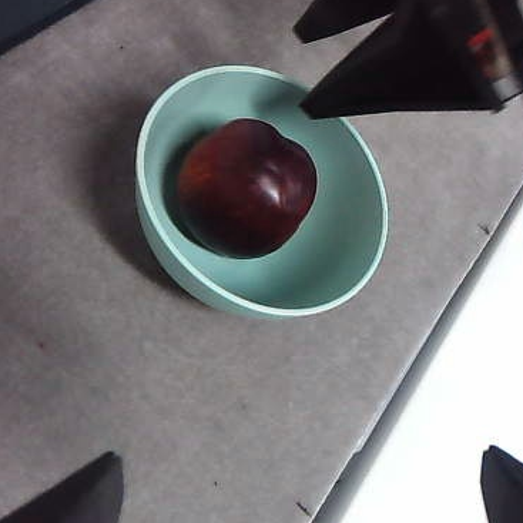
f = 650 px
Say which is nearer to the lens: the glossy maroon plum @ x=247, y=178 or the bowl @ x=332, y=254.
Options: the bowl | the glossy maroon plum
the glossy maroon plum
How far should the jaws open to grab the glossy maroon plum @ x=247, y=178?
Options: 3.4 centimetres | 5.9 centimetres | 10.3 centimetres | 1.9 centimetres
5.9 centimetres
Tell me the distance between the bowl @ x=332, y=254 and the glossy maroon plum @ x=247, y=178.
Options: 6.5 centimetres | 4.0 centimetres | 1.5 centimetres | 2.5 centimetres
6.5 centimetres
